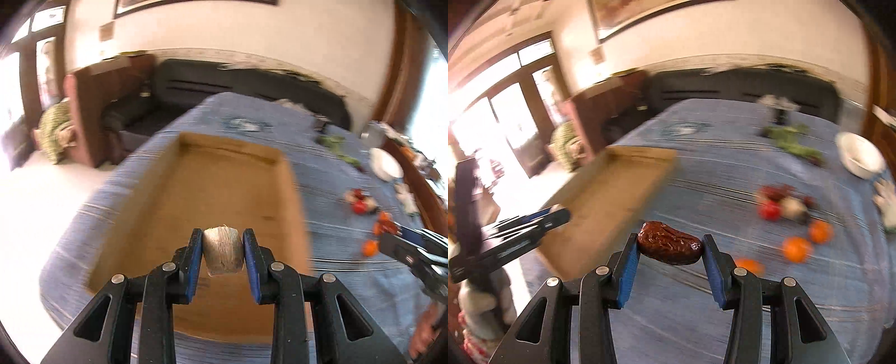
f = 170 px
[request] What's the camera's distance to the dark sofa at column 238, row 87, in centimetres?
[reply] 120.5
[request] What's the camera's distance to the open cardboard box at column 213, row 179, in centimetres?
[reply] 27.5
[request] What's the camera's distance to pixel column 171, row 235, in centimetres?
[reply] 19.1
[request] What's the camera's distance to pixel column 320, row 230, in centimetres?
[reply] 23.7
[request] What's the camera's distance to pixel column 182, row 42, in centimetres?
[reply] 121.2
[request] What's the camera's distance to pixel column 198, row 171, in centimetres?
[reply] 28.5
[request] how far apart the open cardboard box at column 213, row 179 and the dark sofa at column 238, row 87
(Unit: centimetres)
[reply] 123.2
